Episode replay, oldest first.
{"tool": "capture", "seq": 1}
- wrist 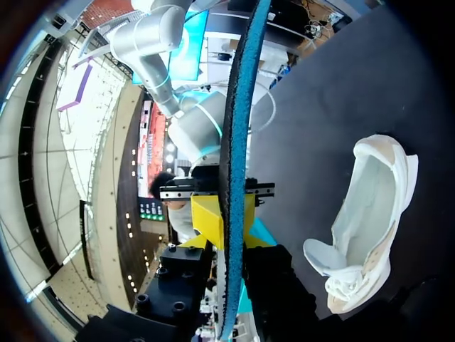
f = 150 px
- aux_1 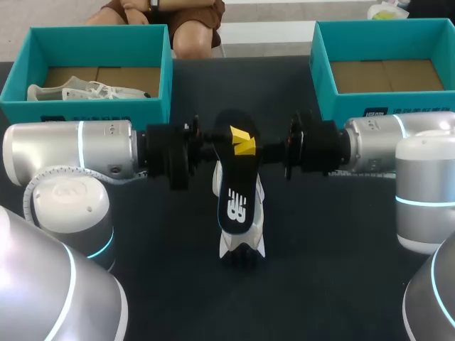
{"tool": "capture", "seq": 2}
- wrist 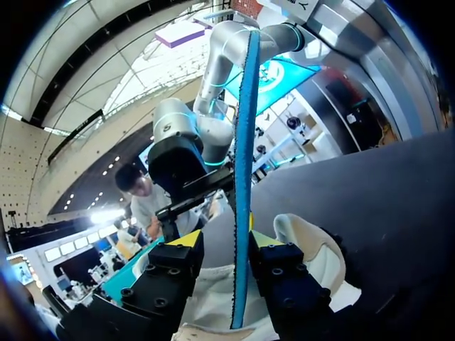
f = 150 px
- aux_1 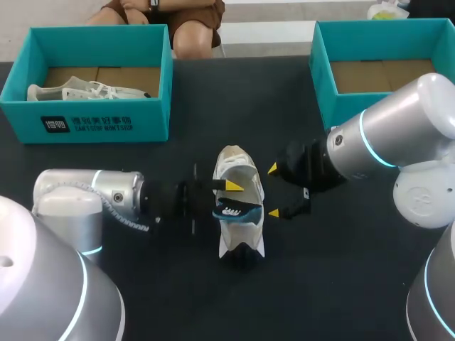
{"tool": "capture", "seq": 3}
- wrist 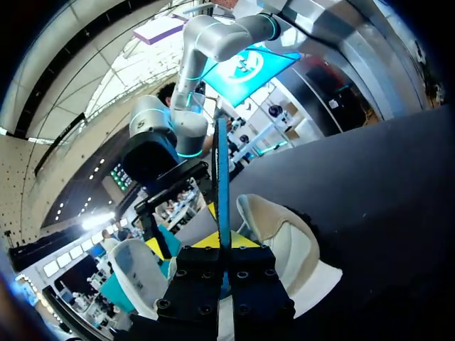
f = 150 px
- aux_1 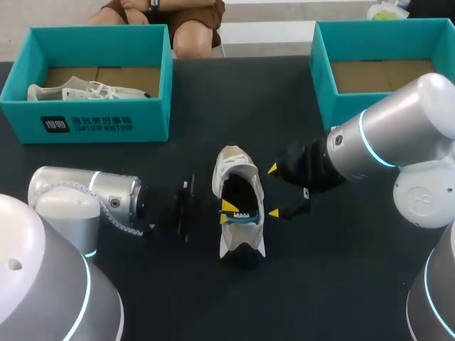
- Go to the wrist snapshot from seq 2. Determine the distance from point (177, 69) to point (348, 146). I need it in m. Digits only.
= 6.085
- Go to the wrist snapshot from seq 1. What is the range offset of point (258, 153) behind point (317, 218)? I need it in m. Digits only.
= 0.498
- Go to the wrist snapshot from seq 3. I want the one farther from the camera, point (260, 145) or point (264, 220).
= point (260, 145)
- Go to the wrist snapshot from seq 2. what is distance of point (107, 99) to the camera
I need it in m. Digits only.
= 3.924
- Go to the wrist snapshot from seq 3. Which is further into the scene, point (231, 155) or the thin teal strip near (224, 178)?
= point (231, 155)
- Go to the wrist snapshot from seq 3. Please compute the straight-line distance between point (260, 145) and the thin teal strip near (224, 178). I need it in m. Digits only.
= 4.774
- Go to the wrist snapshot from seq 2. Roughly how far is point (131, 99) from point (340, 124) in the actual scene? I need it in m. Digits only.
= 6.654
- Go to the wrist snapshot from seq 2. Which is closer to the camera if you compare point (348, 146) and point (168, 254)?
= point (168, 254)
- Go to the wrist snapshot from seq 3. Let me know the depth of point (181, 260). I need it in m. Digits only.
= 0.069
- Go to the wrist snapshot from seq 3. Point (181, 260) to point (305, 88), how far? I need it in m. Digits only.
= 1.969
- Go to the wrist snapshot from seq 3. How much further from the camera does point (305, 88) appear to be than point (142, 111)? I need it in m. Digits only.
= 1.140
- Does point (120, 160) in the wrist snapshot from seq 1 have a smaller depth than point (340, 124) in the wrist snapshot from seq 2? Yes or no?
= No
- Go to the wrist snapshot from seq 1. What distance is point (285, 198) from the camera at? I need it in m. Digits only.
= 0.485
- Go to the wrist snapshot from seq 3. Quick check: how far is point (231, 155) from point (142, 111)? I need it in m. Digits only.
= 2.896
